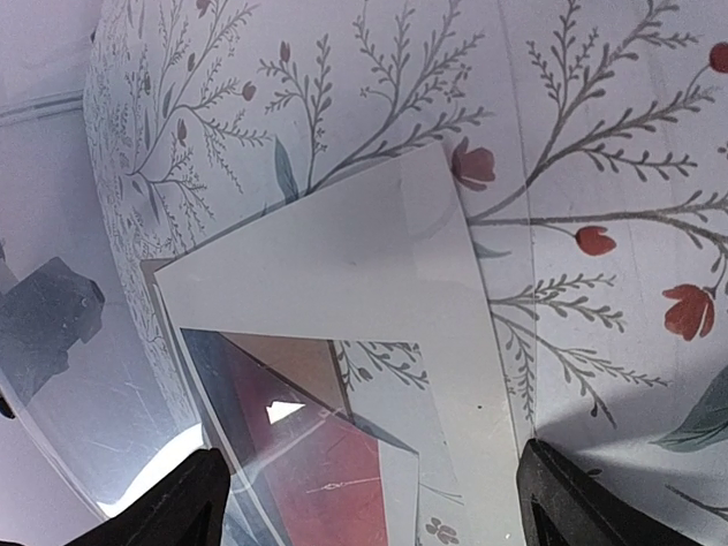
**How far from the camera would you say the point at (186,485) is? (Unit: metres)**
It's 0.075 metres away.

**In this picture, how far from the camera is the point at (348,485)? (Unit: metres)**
Roughly 0.174 metres.

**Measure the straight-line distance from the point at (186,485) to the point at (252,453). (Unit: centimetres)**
Somewhere around 22.1 centimetres.

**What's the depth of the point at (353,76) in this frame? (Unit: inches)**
It's 3.9 inches away.

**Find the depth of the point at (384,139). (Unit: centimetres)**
Roughly 9.8 centimetres from the viewpoint.

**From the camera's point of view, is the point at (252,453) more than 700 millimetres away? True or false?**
False

